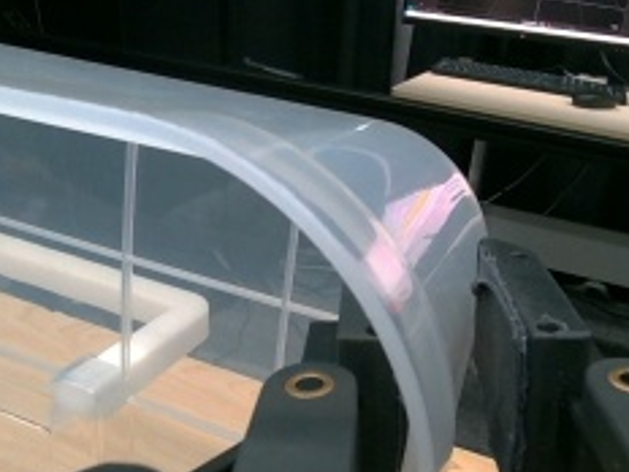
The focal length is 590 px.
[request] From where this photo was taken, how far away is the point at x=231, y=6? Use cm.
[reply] 144.8 centimeters.
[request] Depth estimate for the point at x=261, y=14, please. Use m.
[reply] 1.603 meters.
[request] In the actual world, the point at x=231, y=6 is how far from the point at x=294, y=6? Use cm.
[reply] 35.6 centimeters.
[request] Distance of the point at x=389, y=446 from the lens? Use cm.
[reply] 7.9 centimeters.
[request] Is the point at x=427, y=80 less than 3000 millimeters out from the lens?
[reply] Yes.
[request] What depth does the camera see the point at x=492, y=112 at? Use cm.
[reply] 103.9 centimeters.
